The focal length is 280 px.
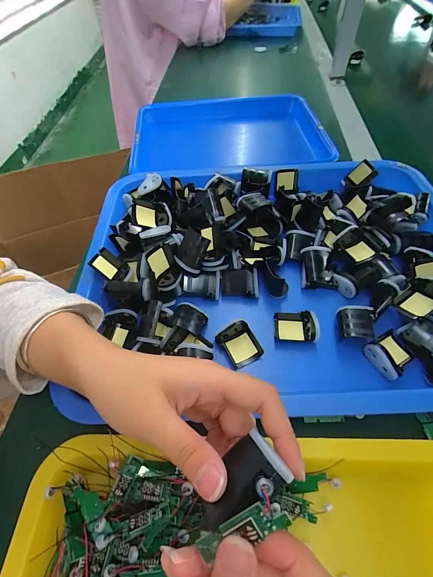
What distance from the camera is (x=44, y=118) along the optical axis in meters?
2.11

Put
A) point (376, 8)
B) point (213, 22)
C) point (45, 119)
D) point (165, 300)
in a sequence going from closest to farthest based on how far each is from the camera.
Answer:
point (165, 300)
point (213, 22)
point (376, 8)
point (45, 119)

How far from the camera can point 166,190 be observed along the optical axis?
416 mm

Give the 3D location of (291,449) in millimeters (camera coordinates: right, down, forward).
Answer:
(37, 80, 141)

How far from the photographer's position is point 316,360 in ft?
0.95

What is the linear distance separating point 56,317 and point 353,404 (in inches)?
9.53

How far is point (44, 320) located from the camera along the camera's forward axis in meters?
0.22

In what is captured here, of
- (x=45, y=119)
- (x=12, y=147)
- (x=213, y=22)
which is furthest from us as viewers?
(x=45, y=119)

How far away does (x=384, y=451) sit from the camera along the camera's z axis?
0.21 m

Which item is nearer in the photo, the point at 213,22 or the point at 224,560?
the point at 224,560

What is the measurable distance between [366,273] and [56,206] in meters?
0.89

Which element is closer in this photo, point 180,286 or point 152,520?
point 152,520

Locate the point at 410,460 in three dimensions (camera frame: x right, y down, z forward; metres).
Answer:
(0.141, 0.125, 0.206)

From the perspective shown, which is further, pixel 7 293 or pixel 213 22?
pixel 213 22

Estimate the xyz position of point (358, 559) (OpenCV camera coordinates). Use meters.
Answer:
(0.101, 0.193, 0.202)

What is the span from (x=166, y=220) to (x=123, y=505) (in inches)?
10.82

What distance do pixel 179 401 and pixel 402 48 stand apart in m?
2.12

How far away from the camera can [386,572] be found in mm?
196

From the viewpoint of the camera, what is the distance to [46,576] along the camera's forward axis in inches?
7.45

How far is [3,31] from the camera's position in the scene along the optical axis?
169.3 cm

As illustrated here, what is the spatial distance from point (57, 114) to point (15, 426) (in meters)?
2.64

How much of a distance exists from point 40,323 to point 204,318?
0.486 feet

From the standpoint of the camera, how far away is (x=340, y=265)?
334 millimetres
